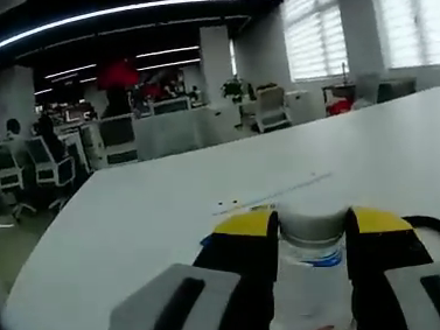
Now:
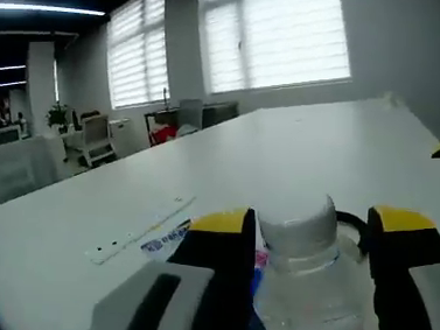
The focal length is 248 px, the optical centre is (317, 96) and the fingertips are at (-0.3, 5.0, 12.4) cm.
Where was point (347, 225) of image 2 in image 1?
[427, 230]
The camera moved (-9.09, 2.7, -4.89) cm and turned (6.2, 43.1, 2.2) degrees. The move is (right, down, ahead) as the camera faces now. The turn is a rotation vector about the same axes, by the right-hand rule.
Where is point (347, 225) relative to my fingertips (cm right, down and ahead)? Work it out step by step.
Match in image 1: (427, 230)
Lens distortion: too large to triangulate
Depth ≈ 34.3 cm
Right of the camera ≈ 4.6 cm
Down from the camera ≈ 20.0 cm
Offset = (right, down, depth) - fingertips = (4.6, 20.0, 34.3) - (-0.3, 5.0, 12.4) = (4.9, 15.0, 21.9) cm
Between the fingers? no
